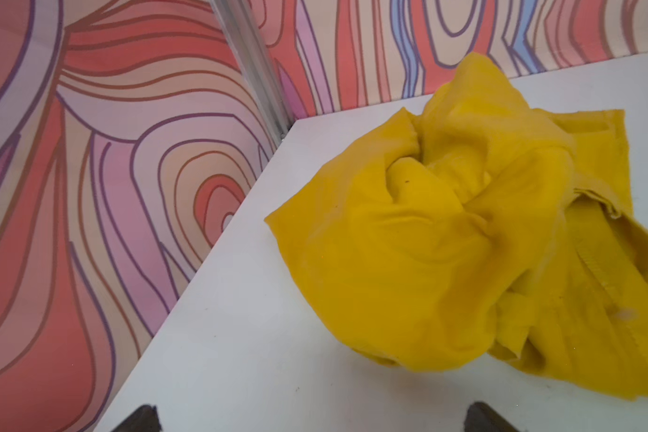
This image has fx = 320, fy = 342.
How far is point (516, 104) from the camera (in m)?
0.205
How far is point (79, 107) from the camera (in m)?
0.295
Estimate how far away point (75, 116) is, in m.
0.293
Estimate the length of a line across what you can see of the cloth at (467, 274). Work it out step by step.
Real size ≈ 18.8 cm
Edges: (326, 326), (633, 215)
Apparent size = √((633 - 326)² + (326 - 215)²) = 326 px
